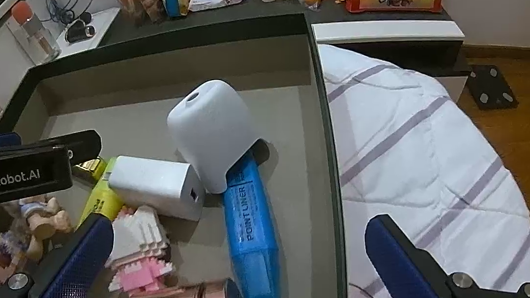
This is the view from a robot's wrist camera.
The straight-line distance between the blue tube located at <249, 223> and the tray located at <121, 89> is 178 millimeters.
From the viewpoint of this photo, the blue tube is 164 millimeters away.
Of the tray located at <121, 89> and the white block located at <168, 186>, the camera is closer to the white block.
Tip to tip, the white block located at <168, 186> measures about 59 millimeters.
